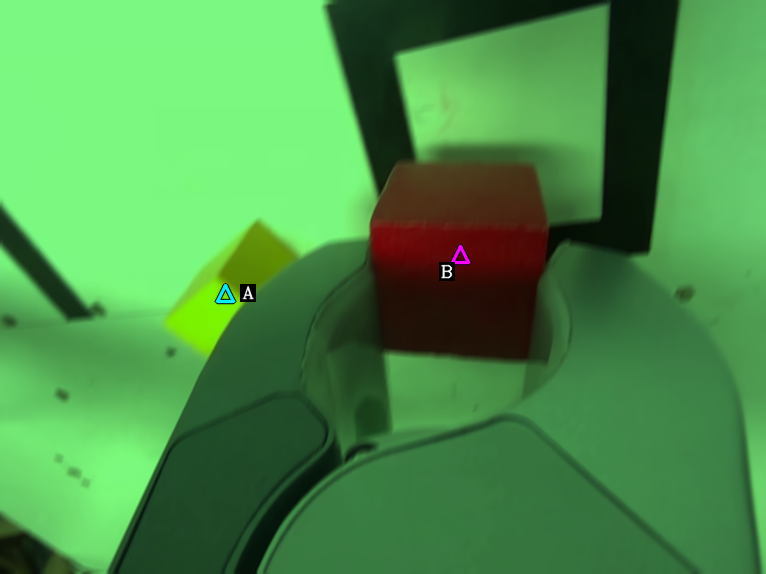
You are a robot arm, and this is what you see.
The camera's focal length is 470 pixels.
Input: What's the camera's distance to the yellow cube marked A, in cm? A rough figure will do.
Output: 16 centimeters
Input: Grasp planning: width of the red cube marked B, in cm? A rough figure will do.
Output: 4 centimeters
